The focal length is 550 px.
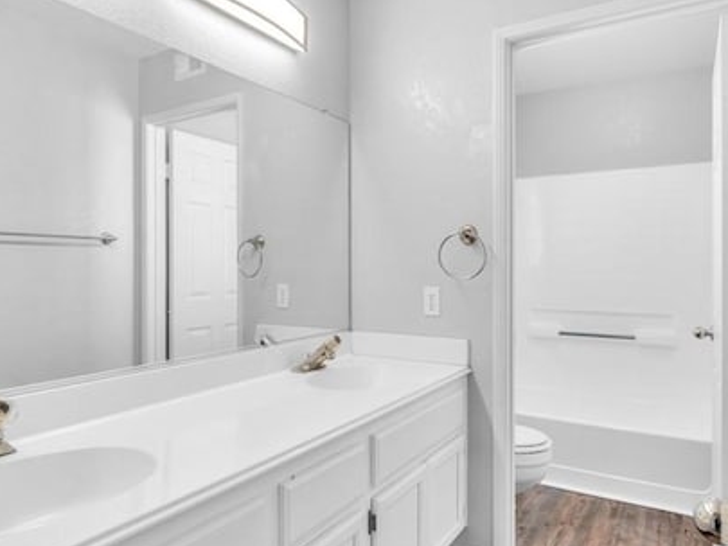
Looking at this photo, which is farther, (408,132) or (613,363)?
(613,363)

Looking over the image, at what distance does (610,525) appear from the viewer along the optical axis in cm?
254

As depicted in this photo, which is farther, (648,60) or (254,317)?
(648,60)

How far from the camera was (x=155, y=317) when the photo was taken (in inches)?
63.9

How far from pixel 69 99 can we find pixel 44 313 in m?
0.54

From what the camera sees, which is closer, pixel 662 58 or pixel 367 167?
pixel 367 167

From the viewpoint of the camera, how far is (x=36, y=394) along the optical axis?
1264 millimetres

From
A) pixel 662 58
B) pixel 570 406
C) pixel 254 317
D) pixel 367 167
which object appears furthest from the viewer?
pixel 570 406

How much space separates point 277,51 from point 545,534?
7.74ft

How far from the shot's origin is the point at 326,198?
2315 mm

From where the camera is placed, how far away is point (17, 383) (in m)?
1.26

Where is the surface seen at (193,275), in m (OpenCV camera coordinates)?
(-0.55, 0.01, 1.77)

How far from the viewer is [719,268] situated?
1.86 meters

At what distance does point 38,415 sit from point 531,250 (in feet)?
10.0

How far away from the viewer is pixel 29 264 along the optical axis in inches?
51.8

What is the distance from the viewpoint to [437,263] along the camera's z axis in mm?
2185

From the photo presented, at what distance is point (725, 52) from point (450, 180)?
983 millimetres

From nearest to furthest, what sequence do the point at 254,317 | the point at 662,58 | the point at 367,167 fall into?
the point at 254,317
the point at 367,167
the point at 662,58

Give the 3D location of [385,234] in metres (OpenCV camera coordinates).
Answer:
(0.09, -0.16, 2.33)

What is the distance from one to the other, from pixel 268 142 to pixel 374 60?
64 centimetres

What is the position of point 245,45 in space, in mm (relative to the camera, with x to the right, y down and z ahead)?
(-417, -800, 1927)

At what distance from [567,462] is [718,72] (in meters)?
2.07

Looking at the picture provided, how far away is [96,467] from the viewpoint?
119 centimetres
